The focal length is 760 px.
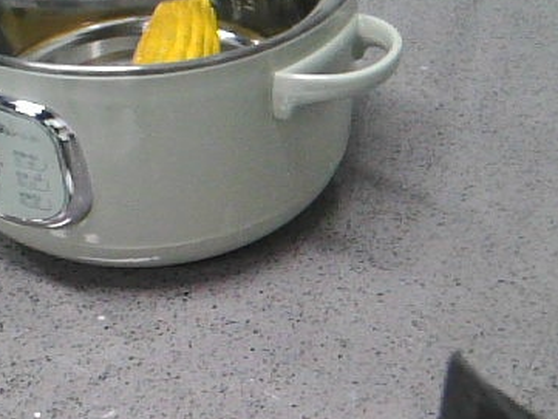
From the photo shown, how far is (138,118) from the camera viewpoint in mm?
330

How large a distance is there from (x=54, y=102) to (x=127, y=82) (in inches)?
1.33

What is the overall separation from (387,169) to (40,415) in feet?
0.864

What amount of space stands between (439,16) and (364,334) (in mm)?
355

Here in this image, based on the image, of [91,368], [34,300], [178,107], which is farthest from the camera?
[34,300]

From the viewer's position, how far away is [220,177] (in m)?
0.365

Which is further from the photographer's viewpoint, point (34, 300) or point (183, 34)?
point (183, 34)

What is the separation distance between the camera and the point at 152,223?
370 mm

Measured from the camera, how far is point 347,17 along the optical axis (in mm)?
376

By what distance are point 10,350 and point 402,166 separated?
0.875 feet

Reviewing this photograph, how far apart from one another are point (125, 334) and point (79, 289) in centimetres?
4.2

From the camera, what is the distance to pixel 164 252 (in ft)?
1.263

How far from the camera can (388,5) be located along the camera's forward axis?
2.190 ft

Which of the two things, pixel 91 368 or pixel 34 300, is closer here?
pixel 91 368

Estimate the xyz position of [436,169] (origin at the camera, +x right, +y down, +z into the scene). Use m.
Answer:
(0.098, -0.025, 0.496)

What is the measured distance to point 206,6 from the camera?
0.470 meters

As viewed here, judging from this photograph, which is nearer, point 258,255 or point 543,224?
point 258,255

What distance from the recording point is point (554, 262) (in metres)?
0.437

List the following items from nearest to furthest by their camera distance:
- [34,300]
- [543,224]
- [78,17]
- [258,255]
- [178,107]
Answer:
[178,107]
[34,300]
[258,255]
[543,224]
[78,17]

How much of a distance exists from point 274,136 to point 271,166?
0.017 meters

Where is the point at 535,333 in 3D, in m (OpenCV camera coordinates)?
(0.127, 0.062, 0.397)

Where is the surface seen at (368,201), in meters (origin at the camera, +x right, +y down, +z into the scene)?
(0.054, -0.005, 0.470)

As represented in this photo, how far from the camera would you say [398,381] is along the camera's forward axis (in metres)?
0.370
